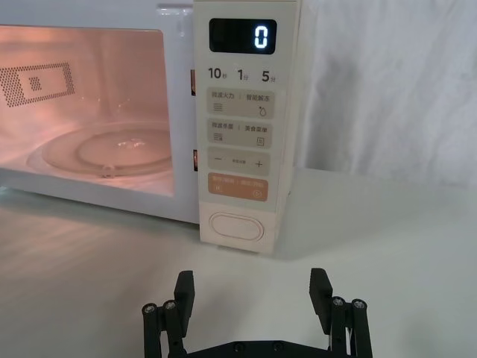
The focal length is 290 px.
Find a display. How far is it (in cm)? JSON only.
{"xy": [231, 35], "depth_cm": 22.6}
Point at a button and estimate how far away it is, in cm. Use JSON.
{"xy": [231, 225], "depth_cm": 30.4}
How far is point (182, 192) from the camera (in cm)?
30.2
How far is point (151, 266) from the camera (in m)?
0.30
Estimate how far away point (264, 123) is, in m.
0.25
